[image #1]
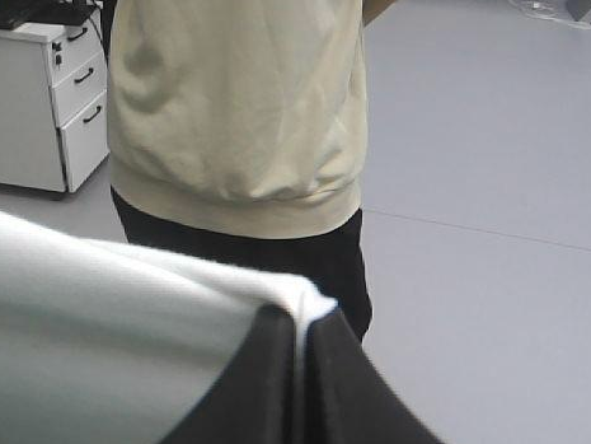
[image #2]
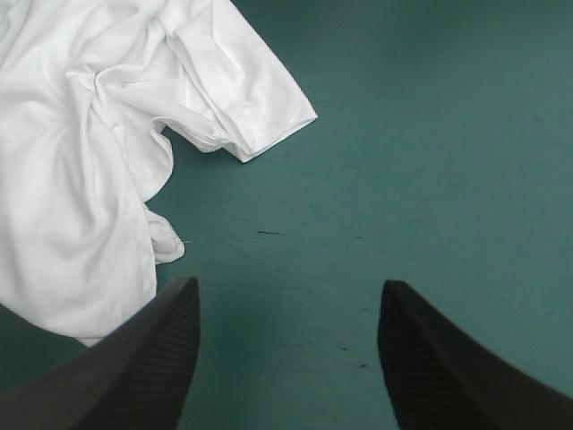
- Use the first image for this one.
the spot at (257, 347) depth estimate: 100 millimeters
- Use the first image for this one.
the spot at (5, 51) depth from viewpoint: 1804 millimeters
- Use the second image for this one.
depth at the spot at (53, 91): 343 millimeters
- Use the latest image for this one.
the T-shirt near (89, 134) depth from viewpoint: 329 millimeters
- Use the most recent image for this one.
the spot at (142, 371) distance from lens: 79 millimeters
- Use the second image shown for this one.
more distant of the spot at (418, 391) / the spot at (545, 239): the spot at (545, 239)
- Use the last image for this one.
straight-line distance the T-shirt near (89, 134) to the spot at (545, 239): 386 millimeters
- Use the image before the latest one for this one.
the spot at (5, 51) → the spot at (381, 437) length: 1993 millimeters
